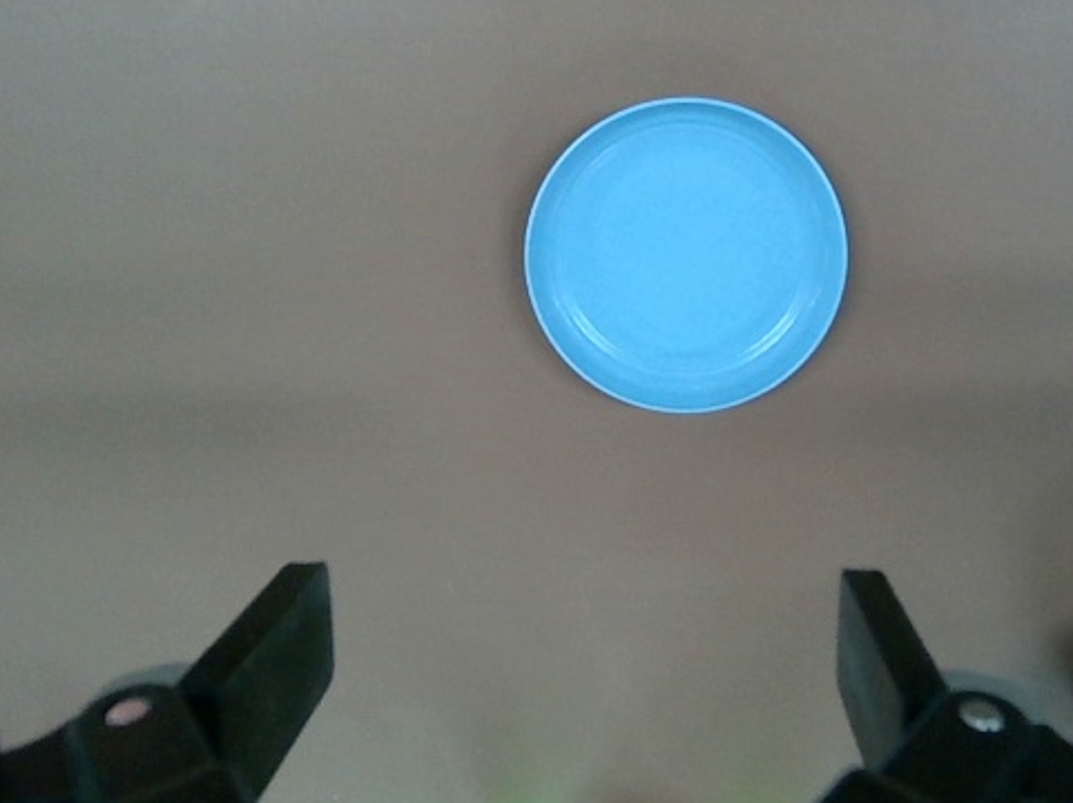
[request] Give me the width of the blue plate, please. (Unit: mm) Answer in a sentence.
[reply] The width across the blue plate works out to 199 millimeters.
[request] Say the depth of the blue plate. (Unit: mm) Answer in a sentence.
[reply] Looking through the camera, the blue plate is about 546 millimeters away.
